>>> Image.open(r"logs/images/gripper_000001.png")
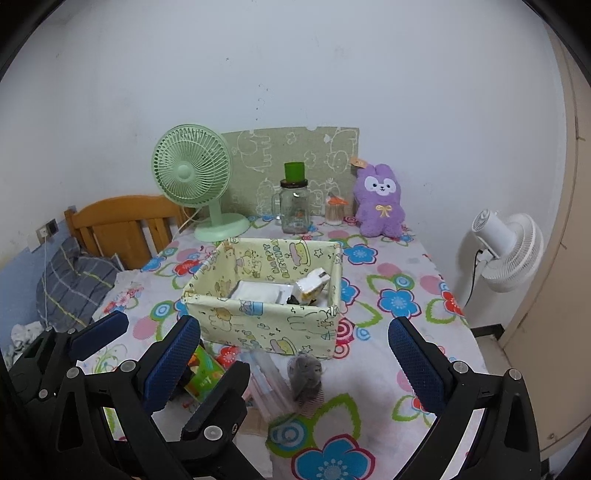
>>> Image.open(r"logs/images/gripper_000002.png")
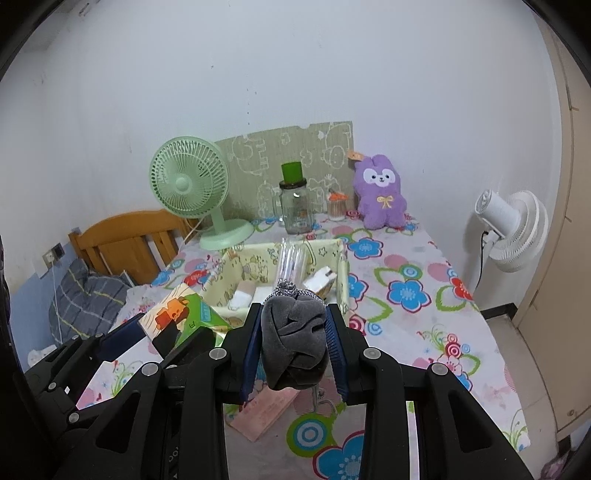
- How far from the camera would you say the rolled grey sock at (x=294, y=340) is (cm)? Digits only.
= 9.1
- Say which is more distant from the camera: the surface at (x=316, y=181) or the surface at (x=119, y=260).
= surface at (x=119, y=260)
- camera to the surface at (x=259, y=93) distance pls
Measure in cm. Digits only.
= 54.2
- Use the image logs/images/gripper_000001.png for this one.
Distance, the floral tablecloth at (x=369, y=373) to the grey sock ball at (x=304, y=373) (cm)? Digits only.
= 10.1
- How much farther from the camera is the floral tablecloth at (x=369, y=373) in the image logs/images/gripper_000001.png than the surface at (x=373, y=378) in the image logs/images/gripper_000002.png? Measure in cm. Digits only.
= 18.9
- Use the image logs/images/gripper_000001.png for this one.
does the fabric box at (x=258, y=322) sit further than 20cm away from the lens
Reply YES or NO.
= YES
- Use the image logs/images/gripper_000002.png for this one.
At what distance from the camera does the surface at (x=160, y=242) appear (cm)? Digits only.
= 81.0
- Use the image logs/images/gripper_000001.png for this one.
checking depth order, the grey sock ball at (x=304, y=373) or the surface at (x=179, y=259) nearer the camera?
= grey sock ball at (x=304, y=373)
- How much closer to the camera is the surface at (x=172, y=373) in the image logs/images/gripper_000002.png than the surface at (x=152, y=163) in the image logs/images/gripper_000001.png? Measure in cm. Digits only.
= 39.8
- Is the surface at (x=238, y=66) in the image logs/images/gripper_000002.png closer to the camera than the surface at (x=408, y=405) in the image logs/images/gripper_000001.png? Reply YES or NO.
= NO
